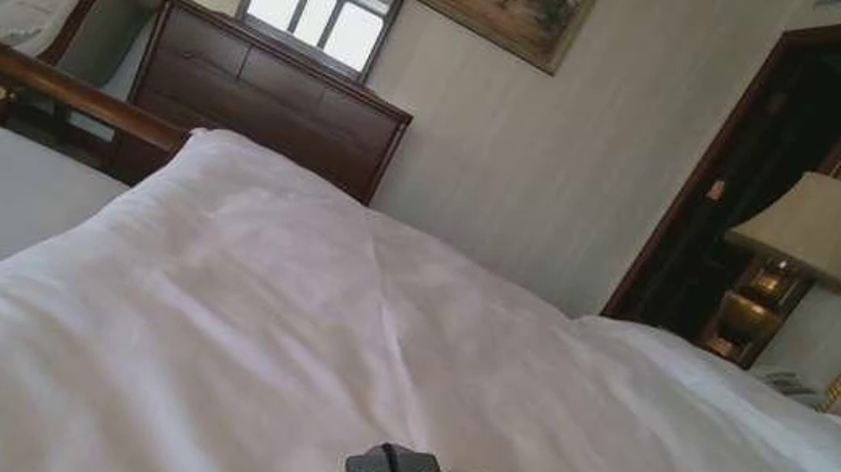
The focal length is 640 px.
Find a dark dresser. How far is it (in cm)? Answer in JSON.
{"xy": [269, 83], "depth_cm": 270.8}
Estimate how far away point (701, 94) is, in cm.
328.1
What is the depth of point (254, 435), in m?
0.350
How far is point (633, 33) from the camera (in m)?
3.164
